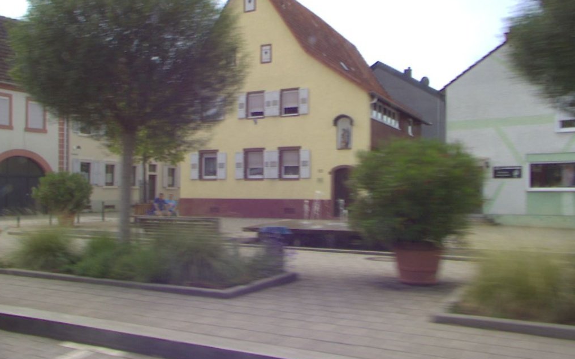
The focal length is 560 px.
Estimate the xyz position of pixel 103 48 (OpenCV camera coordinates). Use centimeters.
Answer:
(-239, -164, 710)

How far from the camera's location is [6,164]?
34.8m

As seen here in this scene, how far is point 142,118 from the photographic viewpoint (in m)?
9.44

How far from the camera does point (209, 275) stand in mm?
7221

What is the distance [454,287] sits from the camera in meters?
7.87

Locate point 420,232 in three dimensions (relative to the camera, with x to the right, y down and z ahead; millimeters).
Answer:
(1785, 686, 7598)

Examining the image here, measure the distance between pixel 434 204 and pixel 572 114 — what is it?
78.2 inches

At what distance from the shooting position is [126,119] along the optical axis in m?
7.72

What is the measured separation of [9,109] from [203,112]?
25.9 m

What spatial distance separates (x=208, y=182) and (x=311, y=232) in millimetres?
15889

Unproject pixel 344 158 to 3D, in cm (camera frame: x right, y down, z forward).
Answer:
(270, -95, 2658)

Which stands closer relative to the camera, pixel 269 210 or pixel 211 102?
pixel 211 102

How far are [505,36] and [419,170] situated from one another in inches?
92.9

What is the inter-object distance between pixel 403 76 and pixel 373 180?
35898mm

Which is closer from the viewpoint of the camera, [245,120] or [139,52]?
[139,52]

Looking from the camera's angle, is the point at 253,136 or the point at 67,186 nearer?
the point at 67,186

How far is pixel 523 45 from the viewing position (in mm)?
5753

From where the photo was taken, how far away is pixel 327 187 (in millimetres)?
26939

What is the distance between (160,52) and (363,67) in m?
34.5

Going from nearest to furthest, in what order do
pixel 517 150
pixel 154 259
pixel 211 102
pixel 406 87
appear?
pixel 154 259 → pixel 211 102 → pixel 517 150 → pixel 406 87

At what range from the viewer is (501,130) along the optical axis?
24.7 metres

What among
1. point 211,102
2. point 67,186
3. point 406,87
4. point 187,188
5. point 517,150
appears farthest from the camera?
point 406,87

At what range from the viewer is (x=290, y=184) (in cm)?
2779
